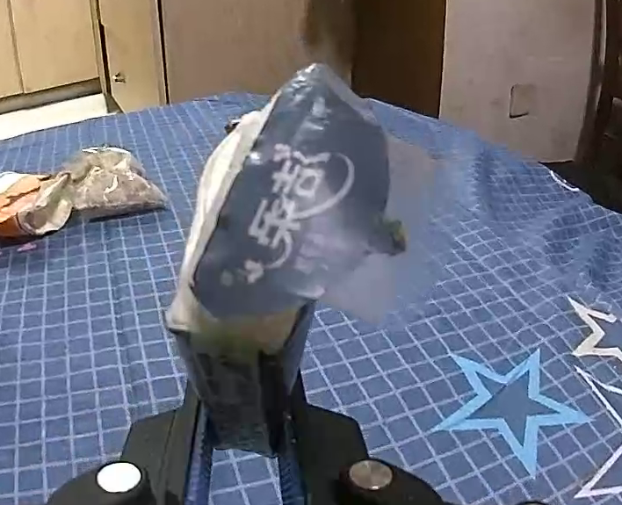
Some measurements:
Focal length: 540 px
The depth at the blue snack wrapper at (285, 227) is 71mm.
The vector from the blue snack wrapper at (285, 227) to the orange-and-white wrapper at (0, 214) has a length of 316mm.
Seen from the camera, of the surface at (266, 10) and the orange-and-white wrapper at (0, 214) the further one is the surface at (266, 10).
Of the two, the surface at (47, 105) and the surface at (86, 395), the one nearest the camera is the surface at (86, 395).
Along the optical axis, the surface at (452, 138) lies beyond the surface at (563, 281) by 313mm.
